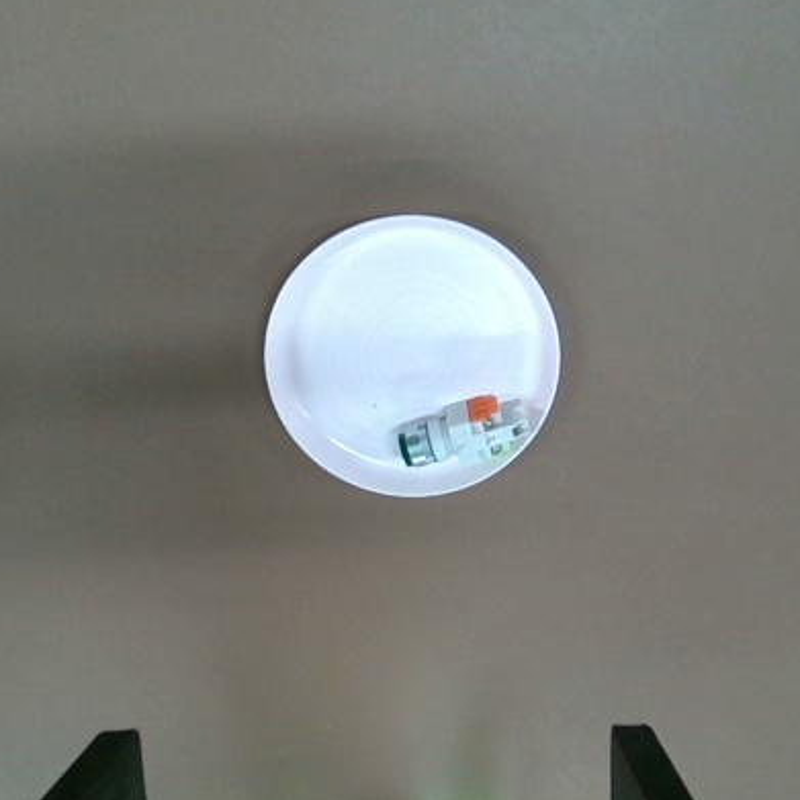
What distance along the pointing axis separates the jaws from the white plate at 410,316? About 34.9 cm
